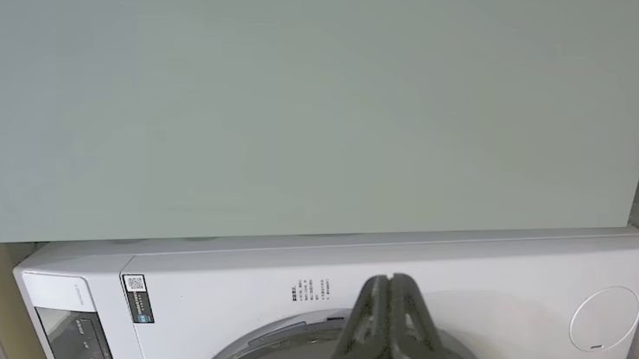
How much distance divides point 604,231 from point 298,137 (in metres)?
0.460

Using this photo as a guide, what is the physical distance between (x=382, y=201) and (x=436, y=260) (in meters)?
0.105

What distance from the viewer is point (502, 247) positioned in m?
0.537

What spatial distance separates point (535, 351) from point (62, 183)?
2.150 feet

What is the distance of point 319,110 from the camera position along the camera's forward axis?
503 mm

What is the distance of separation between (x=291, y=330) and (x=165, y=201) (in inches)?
8.36

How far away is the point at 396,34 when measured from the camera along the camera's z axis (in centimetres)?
48.4

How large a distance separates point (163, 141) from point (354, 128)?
0.689ft

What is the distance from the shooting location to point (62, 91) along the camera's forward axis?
0.498 m

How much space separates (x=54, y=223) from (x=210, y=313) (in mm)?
201

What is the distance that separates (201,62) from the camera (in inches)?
19.39

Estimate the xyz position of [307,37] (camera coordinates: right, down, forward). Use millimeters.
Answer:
(-9, -147, 487)

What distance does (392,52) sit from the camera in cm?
48.8

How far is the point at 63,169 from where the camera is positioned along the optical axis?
51.6cm

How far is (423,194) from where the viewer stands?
0.524m

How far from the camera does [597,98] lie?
0.495m

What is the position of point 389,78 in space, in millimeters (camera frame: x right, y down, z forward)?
(79, -112, 494)

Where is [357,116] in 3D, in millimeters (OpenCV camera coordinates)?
(45, -70, 504)
